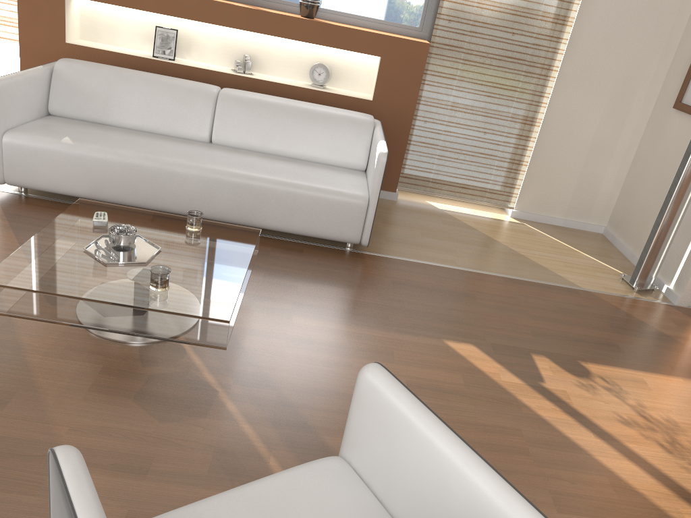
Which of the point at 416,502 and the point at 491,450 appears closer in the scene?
the point at 416,502

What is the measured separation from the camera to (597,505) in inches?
83.2

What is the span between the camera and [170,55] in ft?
14.5

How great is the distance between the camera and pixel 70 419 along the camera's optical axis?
202 centimetres

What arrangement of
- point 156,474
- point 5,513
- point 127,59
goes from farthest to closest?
point 127,59
point 156,474
point 5,513

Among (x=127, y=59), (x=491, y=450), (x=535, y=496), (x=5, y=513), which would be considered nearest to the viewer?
(x=5, y=513)

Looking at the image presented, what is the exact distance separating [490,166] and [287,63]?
1.78 meters

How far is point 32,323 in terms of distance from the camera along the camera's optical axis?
96.9 inches

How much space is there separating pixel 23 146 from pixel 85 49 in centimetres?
126

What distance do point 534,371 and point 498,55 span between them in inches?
101

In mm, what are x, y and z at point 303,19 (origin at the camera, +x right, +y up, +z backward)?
(-297, 1691, -4219)

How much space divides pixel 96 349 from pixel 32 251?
47 cm

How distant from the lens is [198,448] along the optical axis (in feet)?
6.60

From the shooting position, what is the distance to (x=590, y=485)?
7.21ft

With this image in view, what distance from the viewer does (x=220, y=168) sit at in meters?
3.49

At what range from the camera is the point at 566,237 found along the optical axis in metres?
4.73

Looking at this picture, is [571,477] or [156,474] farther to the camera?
[571,477]

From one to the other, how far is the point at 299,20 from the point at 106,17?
1.47 meters

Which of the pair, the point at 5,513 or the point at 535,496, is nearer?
the point at 5,513

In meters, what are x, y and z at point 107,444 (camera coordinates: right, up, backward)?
(-0.78, -0.61, -1.95)

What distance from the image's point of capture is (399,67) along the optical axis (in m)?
4.35

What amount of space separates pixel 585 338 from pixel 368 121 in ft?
6.33

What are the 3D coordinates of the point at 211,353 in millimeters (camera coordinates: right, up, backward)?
(-560, -394, -2504)
